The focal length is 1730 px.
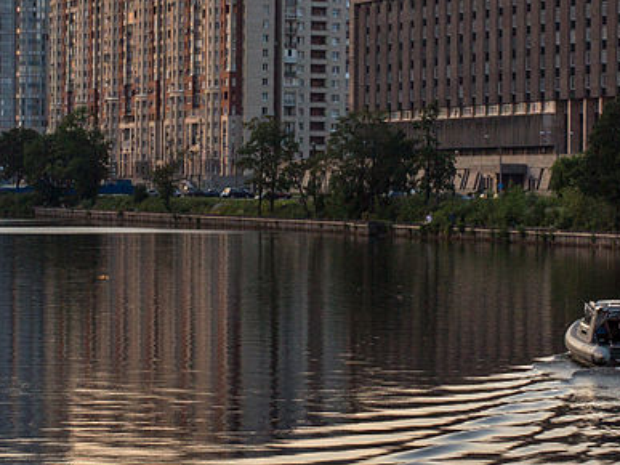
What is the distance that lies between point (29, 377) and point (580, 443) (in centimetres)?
1972

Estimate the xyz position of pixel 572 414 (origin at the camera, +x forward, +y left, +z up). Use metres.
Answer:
(45.07, -6.85, -4.74)

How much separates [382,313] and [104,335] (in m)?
16.2

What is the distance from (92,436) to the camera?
40.2 metres

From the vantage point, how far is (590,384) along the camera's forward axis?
51509 millimetres

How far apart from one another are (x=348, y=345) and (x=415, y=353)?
12.8 feet

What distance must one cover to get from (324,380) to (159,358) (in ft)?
30.3

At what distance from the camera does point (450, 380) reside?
5250 cm

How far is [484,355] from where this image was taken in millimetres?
60667

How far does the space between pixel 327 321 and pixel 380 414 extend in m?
31.1

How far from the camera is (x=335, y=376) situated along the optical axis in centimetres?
5394

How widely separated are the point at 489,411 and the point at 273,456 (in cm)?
969

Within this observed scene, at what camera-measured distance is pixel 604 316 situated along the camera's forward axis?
5566 cm

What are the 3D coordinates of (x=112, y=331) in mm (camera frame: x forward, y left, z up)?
(70497, 8030, -4019)

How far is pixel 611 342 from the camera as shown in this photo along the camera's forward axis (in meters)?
55.0

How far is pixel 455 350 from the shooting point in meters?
62.4

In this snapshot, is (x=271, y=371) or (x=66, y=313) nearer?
(x=271, y=371)

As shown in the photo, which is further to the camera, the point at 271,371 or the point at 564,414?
the point at 271,371

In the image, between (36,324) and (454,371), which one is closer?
(454,371)

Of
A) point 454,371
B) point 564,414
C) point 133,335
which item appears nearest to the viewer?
point 564,414

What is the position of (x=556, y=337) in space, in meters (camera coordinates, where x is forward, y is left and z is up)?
(67.14, -9.57, -4.08)

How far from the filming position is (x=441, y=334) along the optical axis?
69.0 m

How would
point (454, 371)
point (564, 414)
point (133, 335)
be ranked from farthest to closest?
point (133, 335) → point (454, 371) → point (564, 414)
